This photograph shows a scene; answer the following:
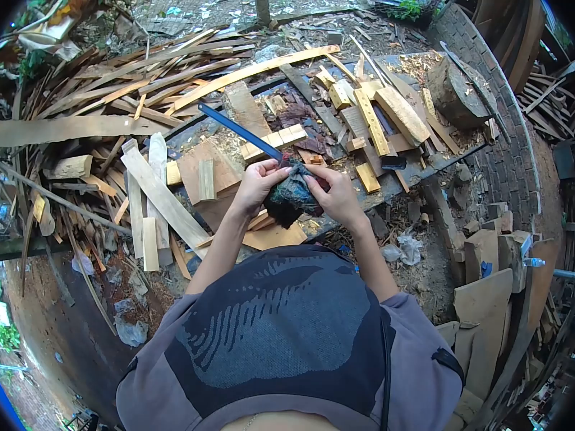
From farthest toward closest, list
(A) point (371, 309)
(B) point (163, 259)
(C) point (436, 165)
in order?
(C) point (436, 165), (B) point (163, 259), (A) point (371, 309)

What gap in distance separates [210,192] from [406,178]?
30.41 inches

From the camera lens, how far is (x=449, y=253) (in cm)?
142.1

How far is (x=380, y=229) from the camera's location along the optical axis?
1439mm

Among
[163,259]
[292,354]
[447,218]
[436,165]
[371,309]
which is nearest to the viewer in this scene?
[292,354]

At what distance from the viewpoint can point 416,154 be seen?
82.6cm

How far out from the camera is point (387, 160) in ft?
2.556

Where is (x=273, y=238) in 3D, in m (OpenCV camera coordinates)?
(-0.050, 0.080, 0.768)

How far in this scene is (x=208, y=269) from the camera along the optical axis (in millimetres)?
370

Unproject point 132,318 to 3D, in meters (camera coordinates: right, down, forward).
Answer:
(-1.233, 0.807, 1.287)

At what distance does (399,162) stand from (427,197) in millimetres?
922

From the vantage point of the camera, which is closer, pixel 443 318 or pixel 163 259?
pixel 163 259

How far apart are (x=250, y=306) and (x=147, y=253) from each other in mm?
620

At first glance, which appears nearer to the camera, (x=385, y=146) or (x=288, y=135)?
(x=288, y=135)

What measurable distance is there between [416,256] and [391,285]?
1275 mm

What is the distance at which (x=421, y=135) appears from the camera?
0.731m

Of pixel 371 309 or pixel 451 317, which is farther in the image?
pixel 451 317

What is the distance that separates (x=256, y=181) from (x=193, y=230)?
0.491 metres

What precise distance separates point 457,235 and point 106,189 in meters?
2.710

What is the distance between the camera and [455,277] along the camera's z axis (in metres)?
1.434

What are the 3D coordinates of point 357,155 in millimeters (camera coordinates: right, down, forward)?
(276, -239, 826)

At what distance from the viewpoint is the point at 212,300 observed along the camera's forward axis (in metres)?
0.242

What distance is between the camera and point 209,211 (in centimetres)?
69.2
